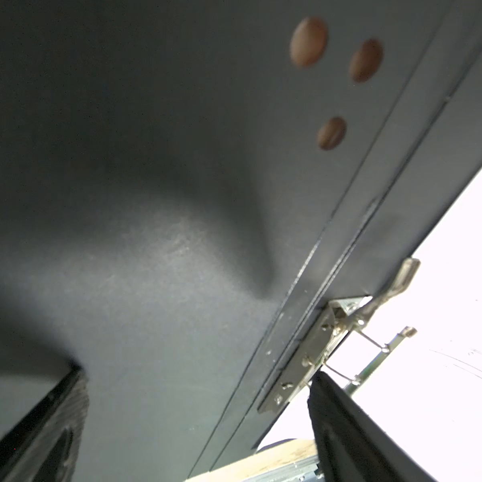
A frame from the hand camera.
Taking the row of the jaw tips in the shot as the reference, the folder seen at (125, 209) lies above it.
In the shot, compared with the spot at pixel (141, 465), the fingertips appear higher.
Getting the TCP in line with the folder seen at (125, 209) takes 0.019 m to the left and 0.065 m up.
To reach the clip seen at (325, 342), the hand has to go right.
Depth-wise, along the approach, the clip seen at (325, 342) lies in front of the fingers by 0.035 m.
